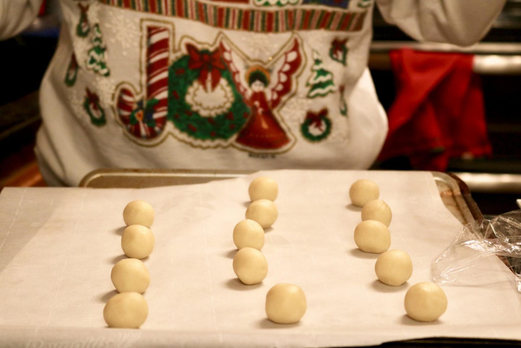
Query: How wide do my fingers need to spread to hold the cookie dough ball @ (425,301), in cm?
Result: Roughly 3 cm.
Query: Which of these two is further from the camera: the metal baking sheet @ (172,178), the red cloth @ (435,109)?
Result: The red cloth is deeper.
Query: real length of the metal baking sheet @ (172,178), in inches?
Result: 17 in end to end.
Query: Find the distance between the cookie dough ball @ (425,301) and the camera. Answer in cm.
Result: 72 cm or so.
